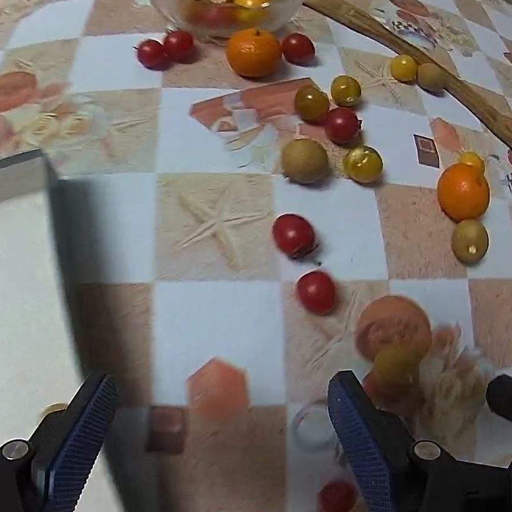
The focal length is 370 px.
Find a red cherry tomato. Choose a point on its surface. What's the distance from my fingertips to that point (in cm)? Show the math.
Where the fingertips would meet: pixel (220, 375), depth ≈ 13.1 cm
Red cherry tomato: pixel (315, 287), depth ≈ 17.7 cm
Forward = object depth − fingertip depth = 17.7 − 13.1 = 4.6 cm
Right of the fingertips ≈ 4.7 cm
Down from the fingertips ≈ -3.0 cm
Distance = √(forward² + right² + down²) = √(4.6² + 4.7² + (-3.0)²) = 7.2 cm
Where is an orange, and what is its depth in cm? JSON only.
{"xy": [253, 52], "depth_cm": 20.0}
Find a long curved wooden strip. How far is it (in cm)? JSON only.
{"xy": [336, 9], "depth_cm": 24.5}
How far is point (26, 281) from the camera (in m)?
0.178
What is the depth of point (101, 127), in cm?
20.6
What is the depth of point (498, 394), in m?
0.128
